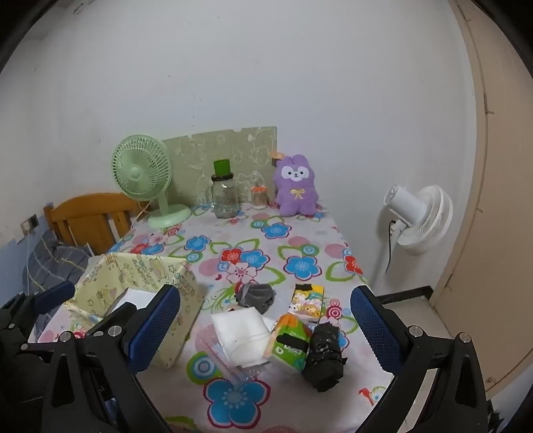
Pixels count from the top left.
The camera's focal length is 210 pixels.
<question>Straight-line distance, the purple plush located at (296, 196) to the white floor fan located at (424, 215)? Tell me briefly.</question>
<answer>approx 48 cm</answer>
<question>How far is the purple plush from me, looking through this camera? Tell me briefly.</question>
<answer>Roughly 63 cm.</answer>
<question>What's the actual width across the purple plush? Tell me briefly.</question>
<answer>Approximately 12 cm.</answer>
